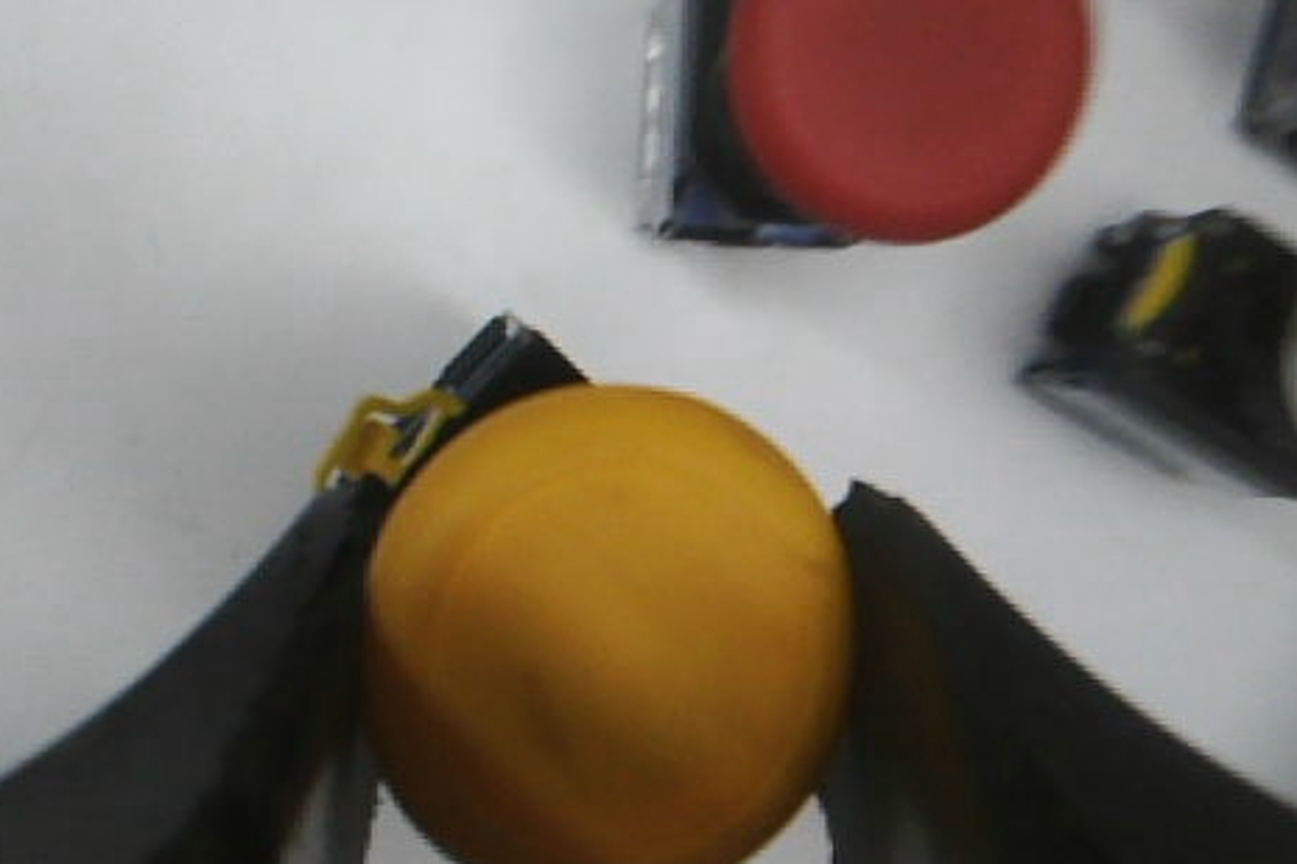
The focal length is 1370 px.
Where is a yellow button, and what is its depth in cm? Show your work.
Position in the image: (610, 638)
Edges: (370, 645), (848, 645)
Size in pixels = 848 - 370 = 478 px
Real size: about 3.8 cm
Depth = focal length * real size / size in pixels = 1370 * 3.8 / 478 = 10.9 cm
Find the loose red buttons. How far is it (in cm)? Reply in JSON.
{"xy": [907, 48], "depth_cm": 14.0}
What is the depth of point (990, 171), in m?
0.141
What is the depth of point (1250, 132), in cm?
22.8
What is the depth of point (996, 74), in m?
0.141
